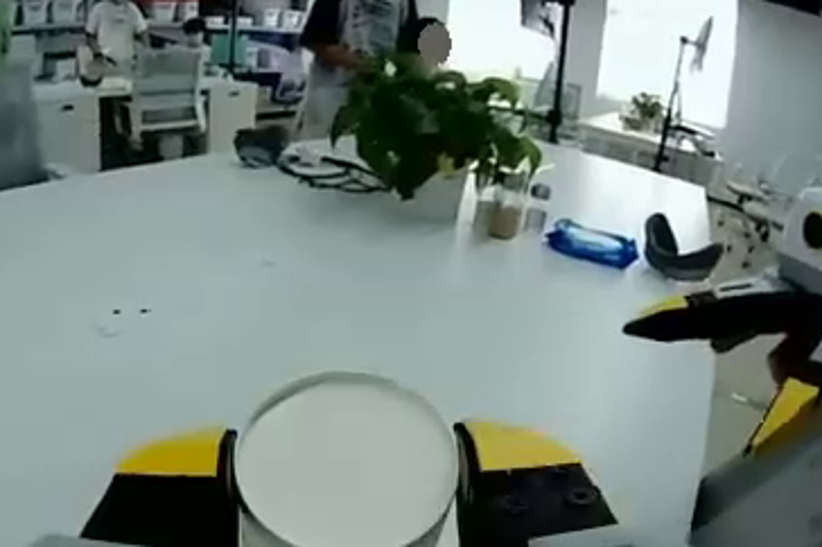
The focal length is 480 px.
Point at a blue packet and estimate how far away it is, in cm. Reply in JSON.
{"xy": [567, 238], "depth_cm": 78.0}
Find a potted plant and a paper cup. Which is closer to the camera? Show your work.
Potted plant: at (423, 125), depth: about 75.5 cm
Paper cup: at (346, 464), depth: about 9.2 cm
Comparison: 9.2 < 75.5
Answer: paper cup
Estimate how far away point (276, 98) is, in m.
5.497
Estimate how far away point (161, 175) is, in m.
1.023
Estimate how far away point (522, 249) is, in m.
0.792
